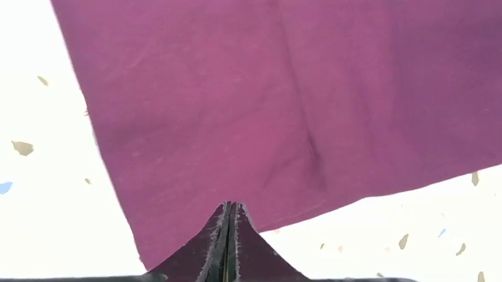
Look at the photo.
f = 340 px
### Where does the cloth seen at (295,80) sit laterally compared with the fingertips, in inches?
2.0 inches to the right.

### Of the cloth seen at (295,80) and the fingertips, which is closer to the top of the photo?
The cloth seen at (295,80).

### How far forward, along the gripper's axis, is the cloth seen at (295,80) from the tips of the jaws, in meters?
0.174 meters.

